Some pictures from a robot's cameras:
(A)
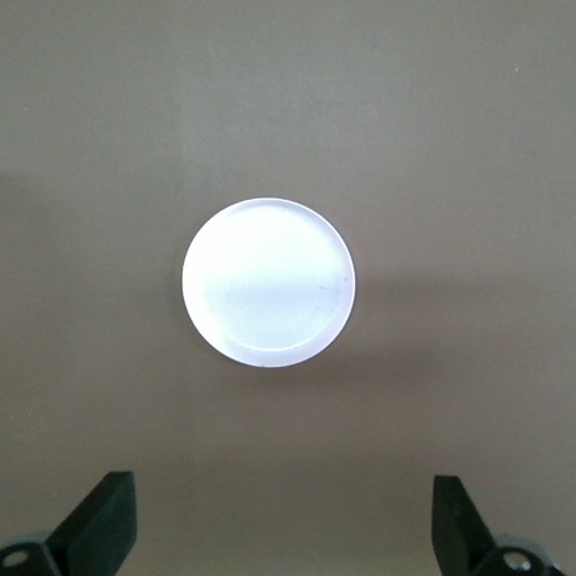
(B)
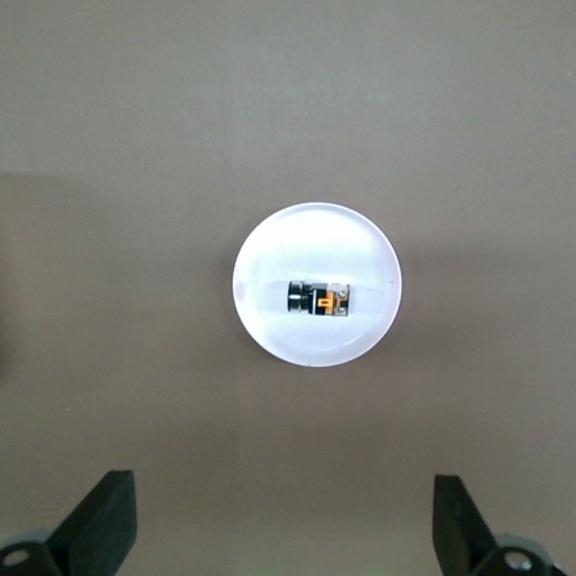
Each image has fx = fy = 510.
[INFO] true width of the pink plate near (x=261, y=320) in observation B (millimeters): 186
